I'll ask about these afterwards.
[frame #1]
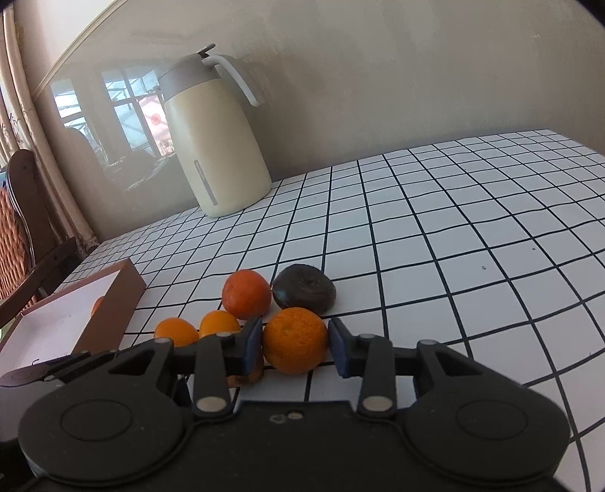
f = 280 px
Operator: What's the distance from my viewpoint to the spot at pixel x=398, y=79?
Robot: 39.8 cm
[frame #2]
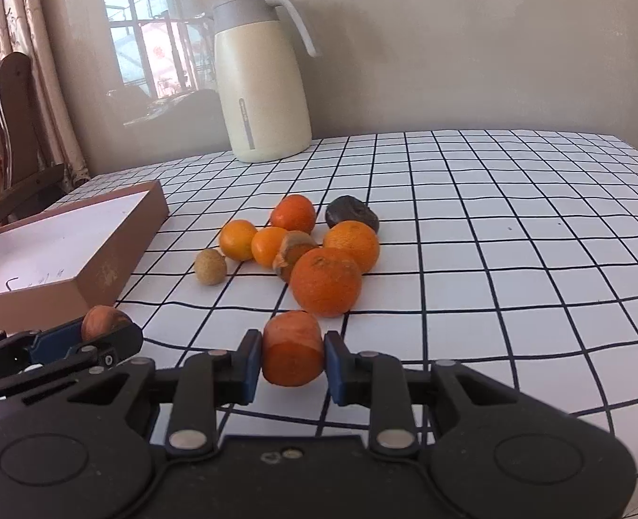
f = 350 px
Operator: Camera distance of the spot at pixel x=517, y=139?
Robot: 46.7 cm
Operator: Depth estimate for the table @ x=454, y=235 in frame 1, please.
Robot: 21.8 cm
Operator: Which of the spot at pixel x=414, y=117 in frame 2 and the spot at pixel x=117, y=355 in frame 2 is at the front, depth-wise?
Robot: The spot at pixel x=117, y=355 in frame 2
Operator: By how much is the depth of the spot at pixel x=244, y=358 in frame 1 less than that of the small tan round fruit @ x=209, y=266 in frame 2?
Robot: 15.8 cm
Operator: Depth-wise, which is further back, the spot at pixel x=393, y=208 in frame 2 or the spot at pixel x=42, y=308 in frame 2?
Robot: The spot at pixel x=393, y=208 in frame 2
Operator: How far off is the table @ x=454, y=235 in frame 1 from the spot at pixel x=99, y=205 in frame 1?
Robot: 83.2 cm
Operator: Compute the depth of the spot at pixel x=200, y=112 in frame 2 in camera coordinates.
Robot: 63.5 cm
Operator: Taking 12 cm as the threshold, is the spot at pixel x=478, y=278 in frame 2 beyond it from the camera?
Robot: Yes
